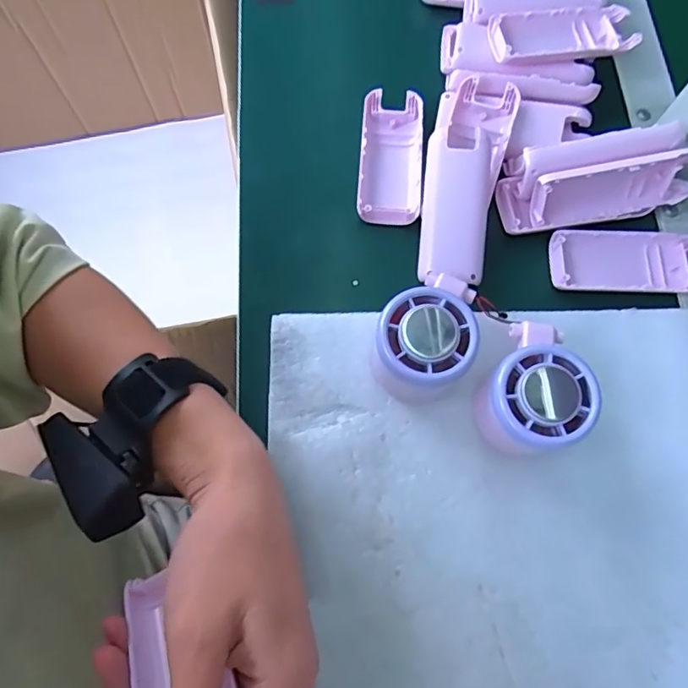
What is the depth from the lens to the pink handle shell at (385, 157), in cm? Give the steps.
Edge pixels: (381, 89), (377, 224)
Actual size parallel to the image plane ≈ 9.8 cm
Apparent size = √((381 - 377)² + (224 - 89)²) = 135 px
Focal length ≈ 540 px
Depth = focal length × actual size / apparent size = 540 × 9.8 / 135 = 39.2 cm
